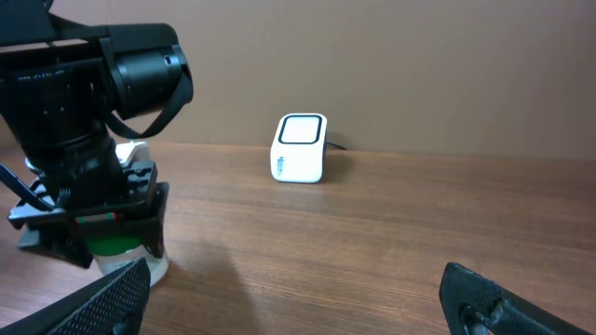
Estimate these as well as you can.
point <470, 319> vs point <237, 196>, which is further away point <237, 196>
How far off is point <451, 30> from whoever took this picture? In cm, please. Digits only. 49.3
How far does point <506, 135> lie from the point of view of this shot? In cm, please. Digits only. 54.4
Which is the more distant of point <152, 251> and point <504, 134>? point <504, 134>
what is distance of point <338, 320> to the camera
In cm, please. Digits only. 28.2
